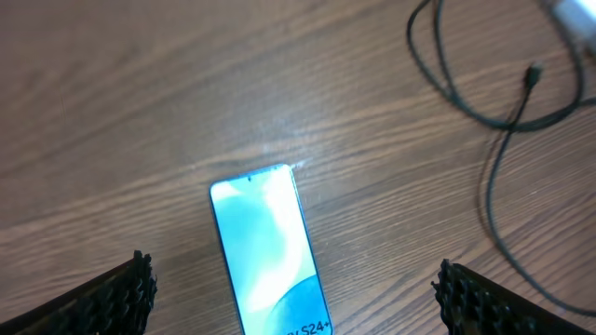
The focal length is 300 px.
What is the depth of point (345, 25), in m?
0.307
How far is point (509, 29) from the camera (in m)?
0.337
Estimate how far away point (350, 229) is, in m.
0.283
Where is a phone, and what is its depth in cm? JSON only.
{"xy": [255, 201], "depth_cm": 26.6}
